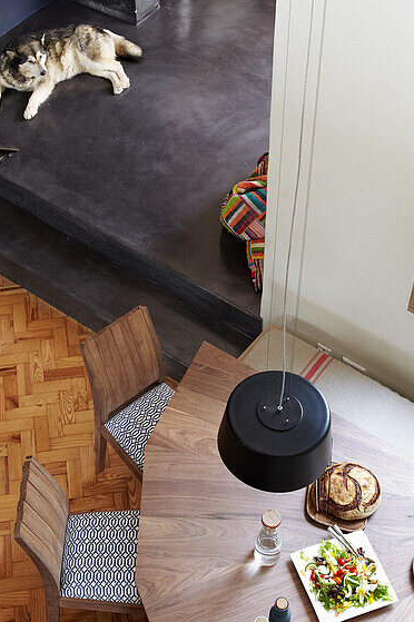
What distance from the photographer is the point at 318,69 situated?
3776 millimetres

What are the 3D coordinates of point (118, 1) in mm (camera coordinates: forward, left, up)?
(6559, 599, 2098)

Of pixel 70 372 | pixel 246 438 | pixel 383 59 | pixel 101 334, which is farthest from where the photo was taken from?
pixel 70 372

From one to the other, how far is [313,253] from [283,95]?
806 mm

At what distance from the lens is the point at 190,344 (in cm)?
521

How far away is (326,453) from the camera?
9.63 feet

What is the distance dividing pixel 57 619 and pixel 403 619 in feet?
4.47

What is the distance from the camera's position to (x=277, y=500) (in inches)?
154

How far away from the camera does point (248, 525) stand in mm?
3828

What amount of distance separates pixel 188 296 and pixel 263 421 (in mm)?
2497

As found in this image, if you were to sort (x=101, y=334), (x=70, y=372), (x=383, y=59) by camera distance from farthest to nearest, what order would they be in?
(x=70, y=372), (x=101, y=334), (x=383, y=59)

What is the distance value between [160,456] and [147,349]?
646 mm

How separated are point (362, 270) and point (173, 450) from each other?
114 cm

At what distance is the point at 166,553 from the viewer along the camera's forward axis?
3.74 metres

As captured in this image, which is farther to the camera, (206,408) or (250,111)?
(250,111)

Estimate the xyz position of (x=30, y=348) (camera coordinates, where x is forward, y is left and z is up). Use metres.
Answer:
(5.34, 0.95, -0.20)

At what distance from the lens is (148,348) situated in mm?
4508

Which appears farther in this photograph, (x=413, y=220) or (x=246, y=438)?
(x=413, y=220)

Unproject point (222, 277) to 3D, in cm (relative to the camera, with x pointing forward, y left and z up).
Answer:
(525, -8, 18)

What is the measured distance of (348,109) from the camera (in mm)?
3817

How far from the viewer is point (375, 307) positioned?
14.6 ft

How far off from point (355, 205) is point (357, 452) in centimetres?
100

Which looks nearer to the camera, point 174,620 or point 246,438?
point 246,438
